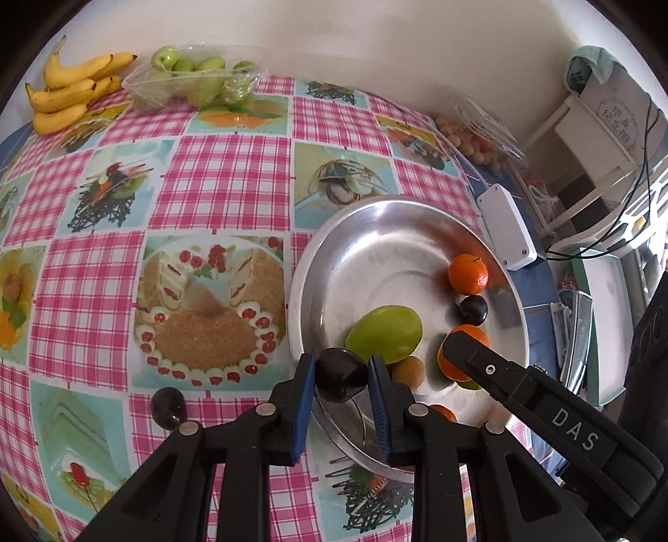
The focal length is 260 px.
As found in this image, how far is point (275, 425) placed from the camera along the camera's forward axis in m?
0.076

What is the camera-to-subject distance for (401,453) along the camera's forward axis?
0.215ft

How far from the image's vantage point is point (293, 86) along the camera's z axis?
0.296m

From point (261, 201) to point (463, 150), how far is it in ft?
1.219

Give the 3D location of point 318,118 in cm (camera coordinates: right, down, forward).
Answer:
(-2.6, -22.7, 27.5)

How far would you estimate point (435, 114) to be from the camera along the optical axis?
1.262ft

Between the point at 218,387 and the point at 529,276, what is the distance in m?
0.412

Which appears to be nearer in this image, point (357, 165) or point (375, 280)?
point (375, 280)

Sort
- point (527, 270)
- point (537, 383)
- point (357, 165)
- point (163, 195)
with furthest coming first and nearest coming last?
1. point (527, 270)
2. point (357, 165)
3. point (163, 195)
4. point (537, 383)

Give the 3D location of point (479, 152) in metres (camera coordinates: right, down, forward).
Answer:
(0.261, -0.262, 0.371)

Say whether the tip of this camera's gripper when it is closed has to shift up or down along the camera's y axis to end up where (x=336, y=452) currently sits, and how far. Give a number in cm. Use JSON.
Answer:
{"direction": "down", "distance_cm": 7.7}

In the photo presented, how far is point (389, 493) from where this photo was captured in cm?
15.2

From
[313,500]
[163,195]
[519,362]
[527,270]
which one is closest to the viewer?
[313,500]

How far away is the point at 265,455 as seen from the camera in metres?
0.063

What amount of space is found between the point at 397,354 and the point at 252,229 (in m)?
0.145

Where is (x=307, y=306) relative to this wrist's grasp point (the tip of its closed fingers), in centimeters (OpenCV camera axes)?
(-2.0, -2.6, 3.2)

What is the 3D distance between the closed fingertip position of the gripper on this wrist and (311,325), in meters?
0.042

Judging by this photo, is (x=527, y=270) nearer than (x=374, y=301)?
No

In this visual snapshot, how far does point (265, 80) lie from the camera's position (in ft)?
0.939

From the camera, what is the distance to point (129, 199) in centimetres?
16.4

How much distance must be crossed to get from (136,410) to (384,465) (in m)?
0.168

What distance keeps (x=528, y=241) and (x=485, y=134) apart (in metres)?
0.186

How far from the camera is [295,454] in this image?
6.8 cm

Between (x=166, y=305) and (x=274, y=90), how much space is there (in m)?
0.334

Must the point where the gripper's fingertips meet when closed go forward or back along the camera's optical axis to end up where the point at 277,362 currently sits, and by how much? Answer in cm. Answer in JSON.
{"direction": "forward", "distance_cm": 3.6}

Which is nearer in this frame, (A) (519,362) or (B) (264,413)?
(B) (264,413)

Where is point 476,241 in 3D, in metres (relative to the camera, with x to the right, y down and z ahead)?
(0.145, -0.055, 0.237)
